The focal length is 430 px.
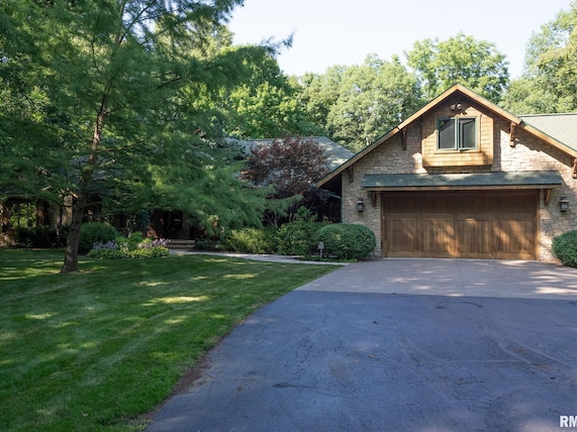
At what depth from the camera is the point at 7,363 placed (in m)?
4.48

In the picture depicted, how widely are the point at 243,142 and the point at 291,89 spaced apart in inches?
564

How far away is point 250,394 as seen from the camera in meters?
3.94

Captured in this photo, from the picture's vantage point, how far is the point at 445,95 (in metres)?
15.3

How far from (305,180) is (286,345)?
42.1 feet

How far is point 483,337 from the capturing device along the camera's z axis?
18.7 feet

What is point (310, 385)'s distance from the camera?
414 centimetres

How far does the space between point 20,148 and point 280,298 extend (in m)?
6.14

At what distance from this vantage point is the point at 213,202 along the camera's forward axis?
8.68 meters

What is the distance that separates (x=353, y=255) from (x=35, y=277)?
959 centimetres

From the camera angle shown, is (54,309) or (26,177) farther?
(26,177)

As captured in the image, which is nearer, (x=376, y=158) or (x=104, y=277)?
(x=104, y=277)

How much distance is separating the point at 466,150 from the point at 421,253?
13.3ft

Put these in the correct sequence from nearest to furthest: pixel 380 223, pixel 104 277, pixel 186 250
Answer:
pixel 104 277, pixel 380 223, pixel 186 250

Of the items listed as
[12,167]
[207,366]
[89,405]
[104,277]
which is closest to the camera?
[89,405]

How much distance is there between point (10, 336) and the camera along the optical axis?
17.9 feet

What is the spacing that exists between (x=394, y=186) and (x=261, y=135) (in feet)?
66.0

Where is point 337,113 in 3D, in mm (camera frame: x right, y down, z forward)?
(4218, -8918, 37817)

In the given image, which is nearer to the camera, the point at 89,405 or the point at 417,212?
the point at 89,405

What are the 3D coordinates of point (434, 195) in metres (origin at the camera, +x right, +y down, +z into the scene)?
(5.41, -0.77, 16.20)

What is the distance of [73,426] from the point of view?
322cm

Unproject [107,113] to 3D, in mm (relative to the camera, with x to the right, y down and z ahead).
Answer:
(-3723, -2112, 8915)

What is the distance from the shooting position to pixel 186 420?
3.44 meters
